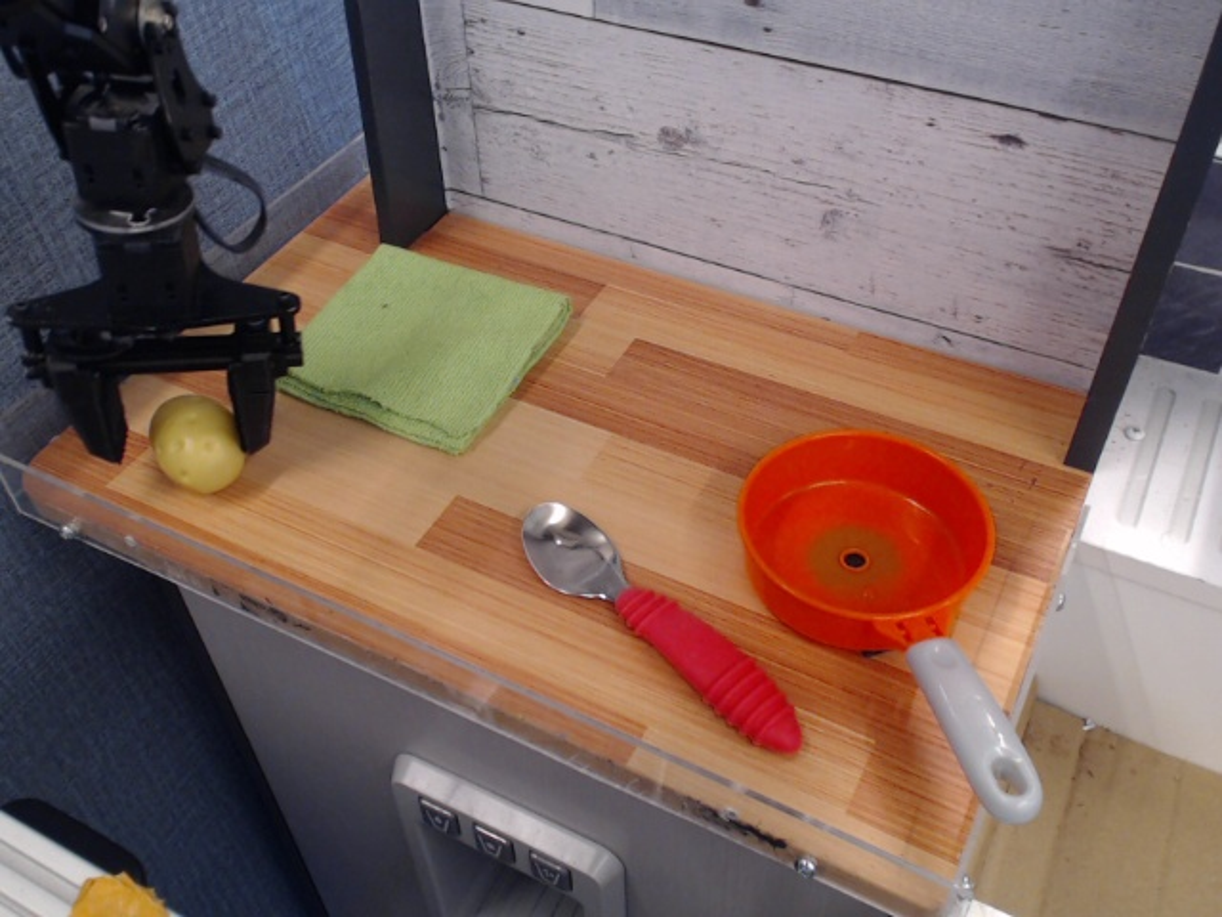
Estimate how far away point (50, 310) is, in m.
0.425
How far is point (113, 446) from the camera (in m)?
0.460
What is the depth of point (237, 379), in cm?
44.5
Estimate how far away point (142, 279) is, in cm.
41.2
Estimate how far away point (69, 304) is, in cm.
42.9
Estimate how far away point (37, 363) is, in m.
0.433
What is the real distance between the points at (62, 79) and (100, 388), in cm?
11.7
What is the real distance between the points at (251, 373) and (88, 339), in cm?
6.3
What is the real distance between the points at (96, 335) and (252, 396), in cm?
6.3
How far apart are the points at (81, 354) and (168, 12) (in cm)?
13.6
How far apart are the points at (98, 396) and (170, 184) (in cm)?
9.3
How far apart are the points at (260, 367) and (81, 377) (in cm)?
6.4
